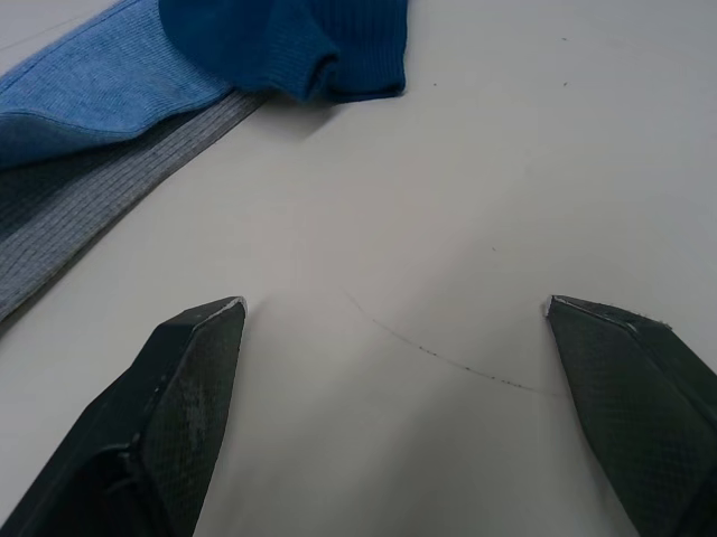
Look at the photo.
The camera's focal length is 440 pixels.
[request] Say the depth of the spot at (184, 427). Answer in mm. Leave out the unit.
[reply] 66
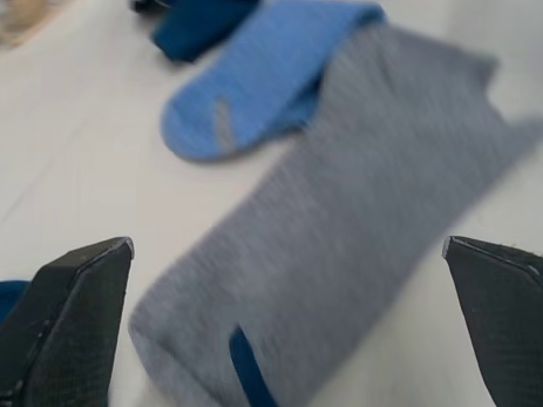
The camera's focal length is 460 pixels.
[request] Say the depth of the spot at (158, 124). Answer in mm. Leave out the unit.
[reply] 265
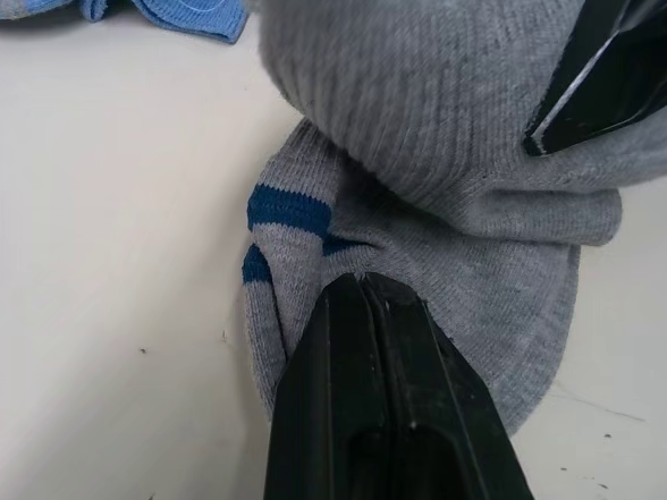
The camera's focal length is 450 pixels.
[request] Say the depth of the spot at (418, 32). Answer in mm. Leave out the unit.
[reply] 61
